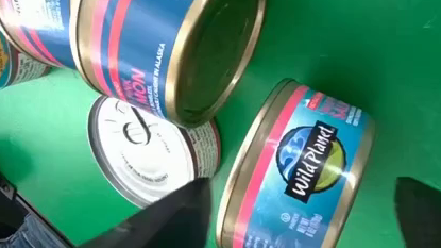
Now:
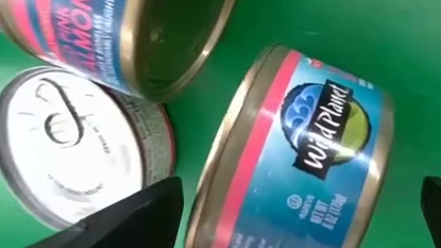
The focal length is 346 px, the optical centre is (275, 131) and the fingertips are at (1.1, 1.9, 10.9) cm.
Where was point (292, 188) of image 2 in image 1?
[284, 208]
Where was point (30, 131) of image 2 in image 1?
[114, 133]
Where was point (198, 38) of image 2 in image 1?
[228, 70]
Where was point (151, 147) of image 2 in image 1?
[200, 148]
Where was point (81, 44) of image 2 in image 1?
[140, 100]
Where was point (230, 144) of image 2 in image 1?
[243, 169]
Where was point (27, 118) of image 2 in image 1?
[111, 124]
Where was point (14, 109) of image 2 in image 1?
[102, 117]
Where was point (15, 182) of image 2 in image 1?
[106, 167]
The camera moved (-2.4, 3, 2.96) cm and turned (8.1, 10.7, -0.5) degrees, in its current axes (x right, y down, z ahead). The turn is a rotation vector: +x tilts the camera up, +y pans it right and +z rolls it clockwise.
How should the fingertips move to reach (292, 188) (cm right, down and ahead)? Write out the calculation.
Match in image 1: (284, 208)
Lens distortion: small
Corrected for the turn = (284, 208) rotated by (-8.1, -10.7, 0.5) degrees = (217, 263)
Shift in x = 217 - 292 = -75 px
Pixels from centre = 217 - 275 = -58 px
Depth = (focal length * move right - pixels from centre * move ahead) / shift = (346 * (-2.4) - (-58) * 2.96) / (-75) = (-830.4 - (-171.68)) / (-75) = -658.72 / (-75) = 8.8 cm
Right of the camera = (x - centre x) * depth / focal length = (292 - 275) * 8.8 / 346 = 0.4 cm
Down from the camera = (y - centre y) * depth / focal length = (188 - 131) * 8.8 / 346 = 1.4 cm
From the fingertips = (right, down, depth) - fingertips = (0.4, 1.4, 8.8) - (1.1, 1.9, 10.9) = (-0.7, -0.5, -2.1) cm
Between the fingers? maybe
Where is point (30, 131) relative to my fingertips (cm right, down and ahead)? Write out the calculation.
Match in image 1: (114, 133)
Lens distortion: small
Corrected for the turn = (114, 133) rotated by (-8.1, -10.7, 0.5) degrees = (24, 184)
Shift in y = 184 - 131 = 53 px
Pixels from centre = 184 - 131 = 53 px
Depth = (focal length * move down - pixels from centre * move ahead) / shift = (346 * 3 - 53 * 2.96) / 53 = (1038 - 156.88) / 53 = 881.12 / 53 = 16.6 cm
Right of the camera: about -11.9 cm
Down from the camera: about 0.0 cm
From the fingertips = (right, down, depth) - fingertips = (-11.9, 0.0, 16.6) - (1.1, 1.9, 10.9) = (-13.0, -1.9, 5.7) cm
Between the fingers? no
